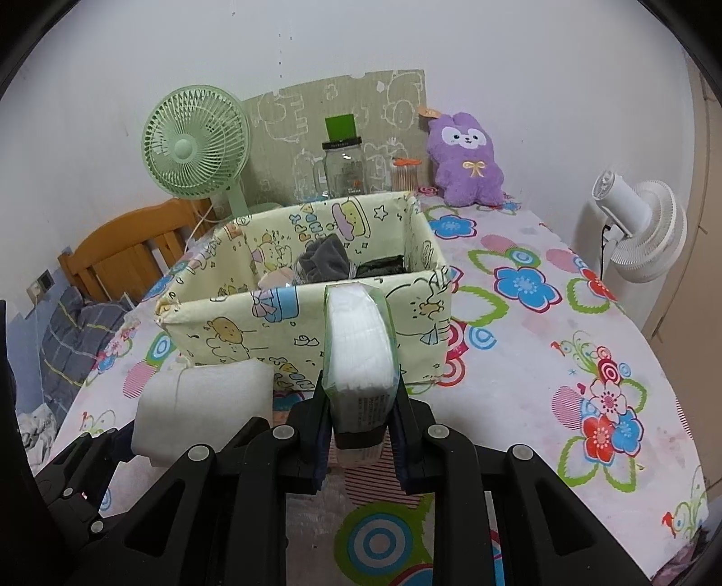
How far is the point at (358, 350) to the flowered bedspread at (564, 316), in inches? Answer in a sentence.
Answer: I'd say 9.8 inches.
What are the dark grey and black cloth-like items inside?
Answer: They are inside the pale yellow box with cartoon prints.
The flowered bedspread at (564, 316) vs the point at (358, 350): is the first one farther from the camera?
Answer: Yes
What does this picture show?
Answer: A black gripper holds a white item in clear wrapping over a table with a flowered cloth, where a cartoon-print box, a green fan, a jar and a purple plush toy stand, with a white fan off to the right.
